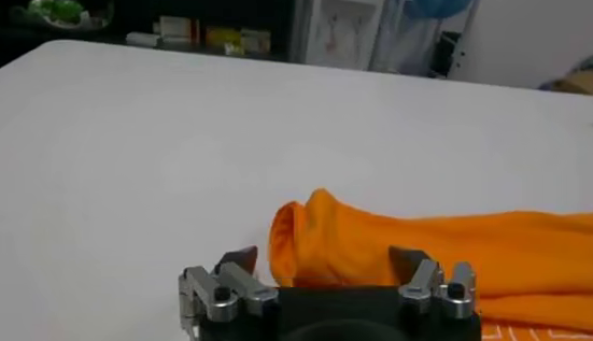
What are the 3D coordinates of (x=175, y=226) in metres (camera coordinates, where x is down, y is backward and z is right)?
(0.041, -0.261, -0.088)

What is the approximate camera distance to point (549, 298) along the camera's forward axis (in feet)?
0.836

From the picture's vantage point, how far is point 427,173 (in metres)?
0.366

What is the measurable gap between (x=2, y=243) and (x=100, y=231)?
0.055m

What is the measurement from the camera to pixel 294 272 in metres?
0.255

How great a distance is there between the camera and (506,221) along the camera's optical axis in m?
0.289

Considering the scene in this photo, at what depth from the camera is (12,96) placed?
39.1 cm

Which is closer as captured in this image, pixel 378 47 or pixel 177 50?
pixel 177 50

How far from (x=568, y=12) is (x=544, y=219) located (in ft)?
7.166

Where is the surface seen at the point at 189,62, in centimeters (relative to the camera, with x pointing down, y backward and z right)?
(-16.2, -54.1, -16.0)

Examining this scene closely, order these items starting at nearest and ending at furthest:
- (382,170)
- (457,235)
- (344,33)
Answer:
1. (457,235)
2. (382,170)
3. (344,33)

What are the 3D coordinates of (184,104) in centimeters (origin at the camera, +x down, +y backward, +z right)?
(-7.8, -42.5, -13.2)

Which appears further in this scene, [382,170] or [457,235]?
[382,170]

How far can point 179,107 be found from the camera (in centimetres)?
41.8

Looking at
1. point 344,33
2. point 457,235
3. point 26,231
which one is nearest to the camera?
point 26,231

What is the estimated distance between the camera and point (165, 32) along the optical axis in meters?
1.643

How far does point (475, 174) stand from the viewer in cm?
37.7

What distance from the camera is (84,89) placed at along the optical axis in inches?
16.77

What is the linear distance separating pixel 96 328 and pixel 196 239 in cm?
8.0

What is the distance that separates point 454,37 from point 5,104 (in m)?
1.868

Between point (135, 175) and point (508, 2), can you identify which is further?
point (508, 2)

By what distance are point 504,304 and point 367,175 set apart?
0.157 m

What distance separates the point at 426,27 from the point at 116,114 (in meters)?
1.843
